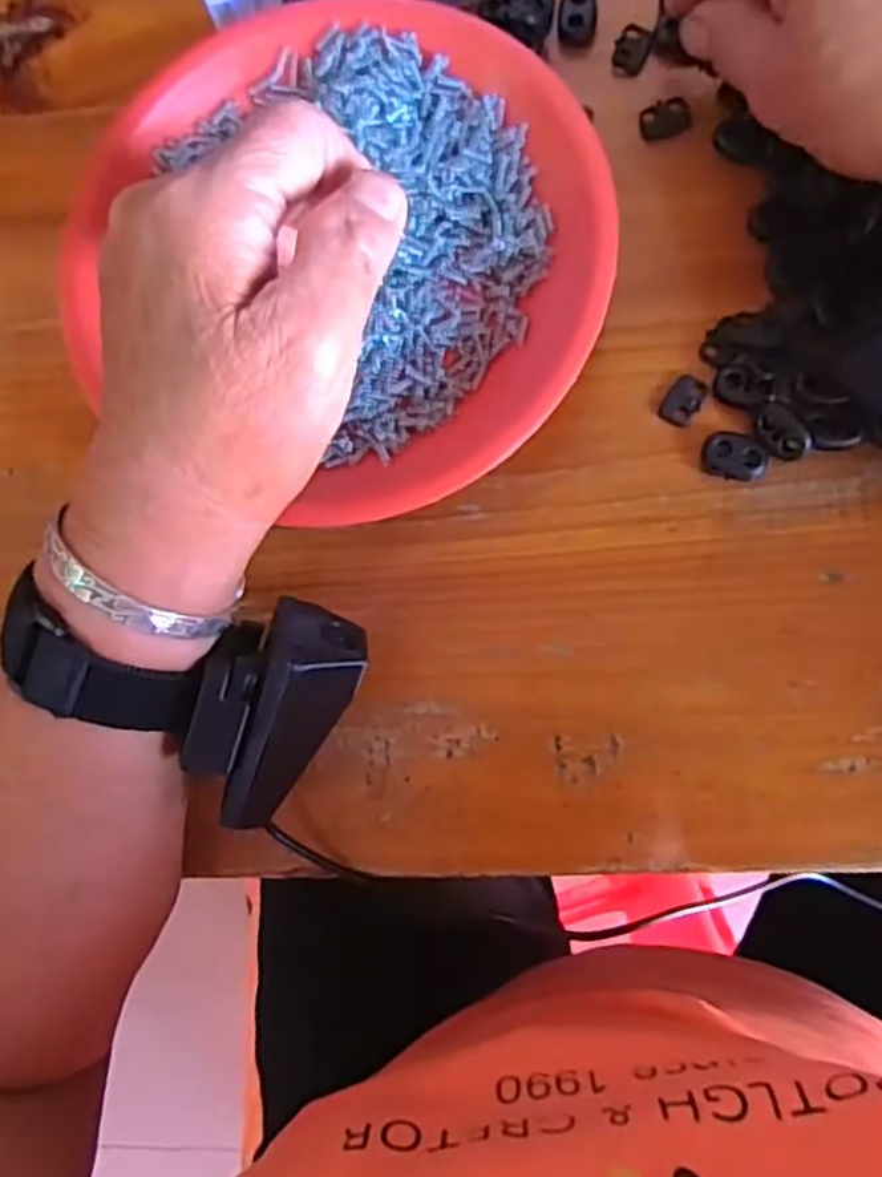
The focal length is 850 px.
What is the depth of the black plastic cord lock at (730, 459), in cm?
29.3
